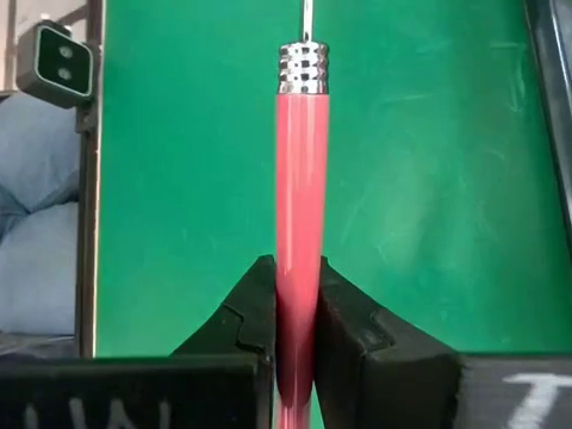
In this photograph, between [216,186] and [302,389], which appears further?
[216,186]

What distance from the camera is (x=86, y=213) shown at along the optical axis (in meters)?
0.29

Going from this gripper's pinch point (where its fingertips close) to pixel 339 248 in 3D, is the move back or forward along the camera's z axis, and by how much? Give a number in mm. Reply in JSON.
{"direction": "forward", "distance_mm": 103}

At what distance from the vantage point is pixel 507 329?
0.578 feet

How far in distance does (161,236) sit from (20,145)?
0.40 m

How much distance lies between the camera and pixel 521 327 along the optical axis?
0.17 m

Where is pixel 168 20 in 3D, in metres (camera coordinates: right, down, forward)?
(-0.090, -0.148, 0.290)

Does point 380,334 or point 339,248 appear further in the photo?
point 339,248

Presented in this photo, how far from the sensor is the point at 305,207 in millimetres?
78

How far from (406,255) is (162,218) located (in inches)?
6.44

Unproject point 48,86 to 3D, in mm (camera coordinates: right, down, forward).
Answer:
(-168, -91, 262)

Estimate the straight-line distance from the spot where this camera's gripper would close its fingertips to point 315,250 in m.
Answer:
0.03

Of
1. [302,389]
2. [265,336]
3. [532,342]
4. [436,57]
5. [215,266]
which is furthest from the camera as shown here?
[215,266]

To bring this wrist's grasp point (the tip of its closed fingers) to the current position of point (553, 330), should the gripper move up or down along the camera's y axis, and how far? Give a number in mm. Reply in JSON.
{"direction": "down", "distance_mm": 30}

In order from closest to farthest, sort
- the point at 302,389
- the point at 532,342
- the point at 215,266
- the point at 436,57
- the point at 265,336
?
the point at 265,336
the point at 302,389
the point at 532,342
the point at 436,57
the point at 215,266

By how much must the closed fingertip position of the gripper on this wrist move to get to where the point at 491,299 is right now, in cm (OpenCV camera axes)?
(8.9, 2.0, 7.0)

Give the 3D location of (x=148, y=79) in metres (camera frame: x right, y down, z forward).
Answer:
(-0.106, -0.104, 0.291)

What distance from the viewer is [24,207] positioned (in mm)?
550

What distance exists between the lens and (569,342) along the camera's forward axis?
6.53 inches

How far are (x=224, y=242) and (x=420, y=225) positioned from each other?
0.12m

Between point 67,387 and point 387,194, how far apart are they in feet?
0.61

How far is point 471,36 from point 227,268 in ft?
0.60

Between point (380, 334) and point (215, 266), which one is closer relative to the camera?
point (380, 334)

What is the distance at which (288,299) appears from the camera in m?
0.08

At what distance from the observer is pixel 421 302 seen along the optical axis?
192 millimetres

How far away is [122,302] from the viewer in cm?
27.5

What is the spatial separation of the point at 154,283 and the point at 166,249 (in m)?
0.03
